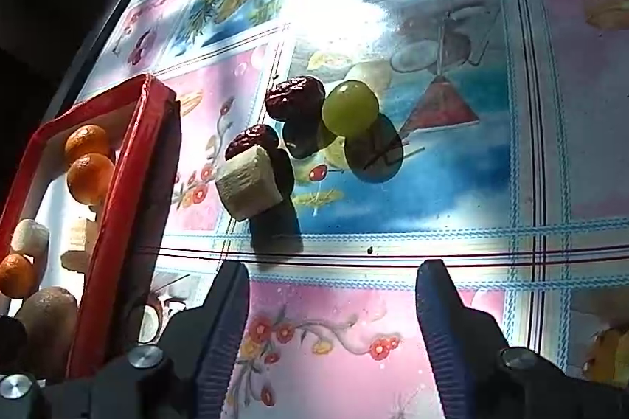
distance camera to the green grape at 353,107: 19 centimeters.
